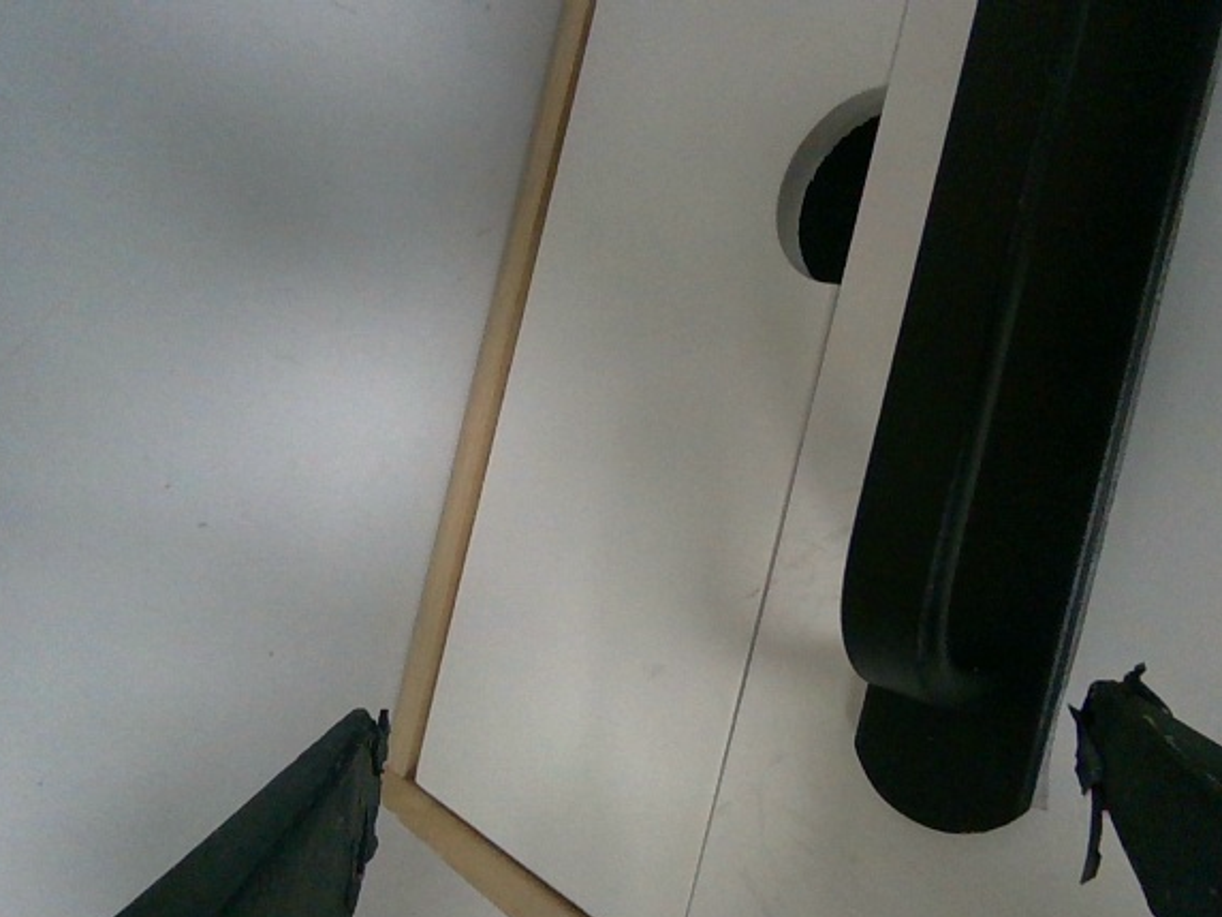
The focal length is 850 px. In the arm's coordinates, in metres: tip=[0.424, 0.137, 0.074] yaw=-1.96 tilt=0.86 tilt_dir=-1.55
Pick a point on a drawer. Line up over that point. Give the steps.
Drawer: at (819, 856)
Going straight down, the gripper lands at: (199, 513)
Error right in the picture ≈ 0.035 m
Error up in the picture ≈ -0.036 m
Picture right, in the arm's axes = (cos(yaw), sin(yaw)) = (cos(-1.96), sin(-1.96)) = (-0.379, -0.925)
Picture up, in the arm's axes = (-sin(yaw), cos(yaw)) = (0.925, -0.379)
Move = error right × picture right + error up × picture up = 0.035 × (-0.379, -0.925) + (-0.036) × (0.925, -0.379) = (-0.047, -0.019) m
Target = tip + move = (0.424, 0.137) + (-0.047, -0.019) = (0.377, 0.118) m
Distance to move = √((-0.047)² + (-0.019)²) = 0.051 m
Lined up already (within 0.02 m)? 0.051 ≥ 0.02, so no
